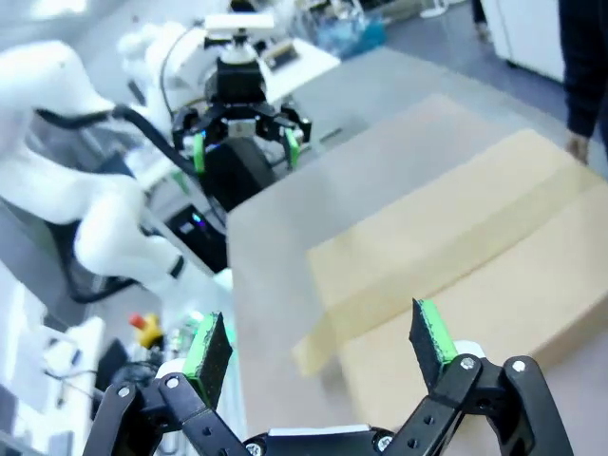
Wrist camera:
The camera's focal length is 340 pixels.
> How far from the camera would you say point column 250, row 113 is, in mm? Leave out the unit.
370
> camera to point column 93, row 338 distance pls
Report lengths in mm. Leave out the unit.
815
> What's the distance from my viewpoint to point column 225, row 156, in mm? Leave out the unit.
1590
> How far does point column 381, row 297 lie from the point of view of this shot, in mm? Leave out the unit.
335
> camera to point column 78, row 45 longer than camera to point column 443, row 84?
Yes.
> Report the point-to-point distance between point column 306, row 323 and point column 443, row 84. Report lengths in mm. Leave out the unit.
2492
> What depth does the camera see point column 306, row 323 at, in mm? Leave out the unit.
495
